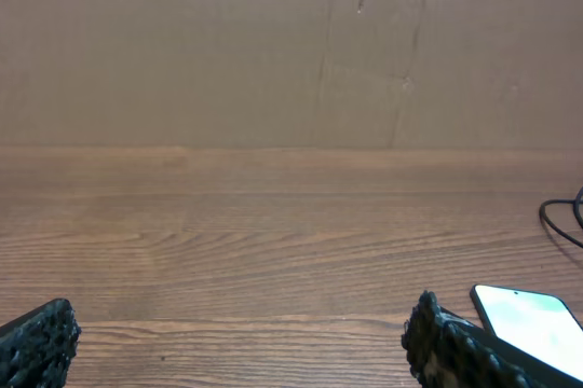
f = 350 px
How should I move, left or right, to get my gripper in line with the phone?
Answer:
right
How far ahead of your fingertips is the phone, counting only the way the gripper faces? [m] Round it. Number only.
Answer:
0.15
In the wrist cam, what up/down offset separates the end effector's pointing axis from the phone? [m] Round it.
Answer:
0.16 down
